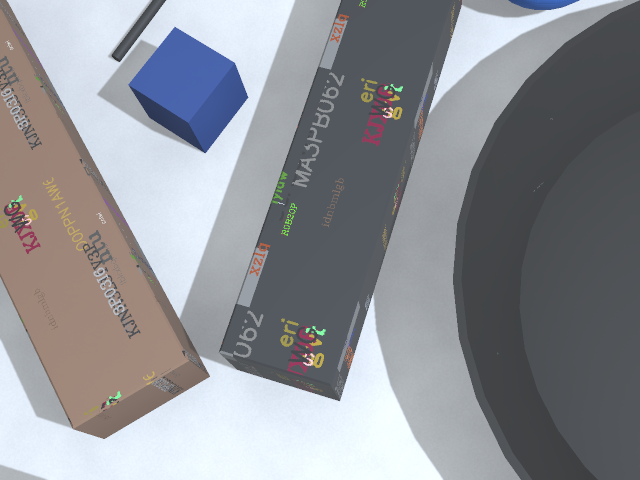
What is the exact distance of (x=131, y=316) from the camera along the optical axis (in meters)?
0.343

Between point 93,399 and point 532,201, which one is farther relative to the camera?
point 532,201

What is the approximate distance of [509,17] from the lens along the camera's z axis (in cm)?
40.5

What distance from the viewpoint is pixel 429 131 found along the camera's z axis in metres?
0.393

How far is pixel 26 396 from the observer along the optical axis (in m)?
0.376

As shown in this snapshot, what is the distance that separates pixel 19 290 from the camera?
35.0 cm

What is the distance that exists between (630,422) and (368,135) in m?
0.144

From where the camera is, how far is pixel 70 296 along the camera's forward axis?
0.348m

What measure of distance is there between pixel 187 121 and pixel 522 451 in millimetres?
178

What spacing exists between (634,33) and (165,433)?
238 millimetres

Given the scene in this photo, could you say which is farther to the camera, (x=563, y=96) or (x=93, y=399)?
(x=563, y=96)

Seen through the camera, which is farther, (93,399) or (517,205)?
(517,205)

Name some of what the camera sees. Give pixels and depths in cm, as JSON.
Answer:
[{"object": "block", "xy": [189, 89], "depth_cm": 37.5}]

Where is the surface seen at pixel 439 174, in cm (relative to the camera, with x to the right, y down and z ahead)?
(4.9, -2.7, 38.7)

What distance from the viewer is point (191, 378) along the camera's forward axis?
35.8 cm

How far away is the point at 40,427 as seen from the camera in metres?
0.371

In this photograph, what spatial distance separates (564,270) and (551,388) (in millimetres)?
47

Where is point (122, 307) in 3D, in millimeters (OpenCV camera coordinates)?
(-73, 25, 344)
